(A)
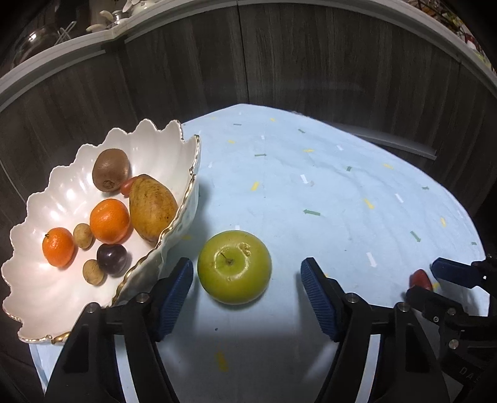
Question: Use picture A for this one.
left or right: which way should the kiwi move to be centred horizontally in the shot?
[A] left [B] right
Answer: B

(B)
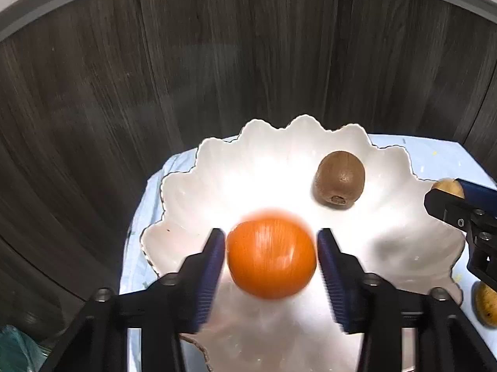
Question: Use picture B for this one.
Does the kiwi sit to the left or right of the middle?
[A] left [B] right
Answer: B

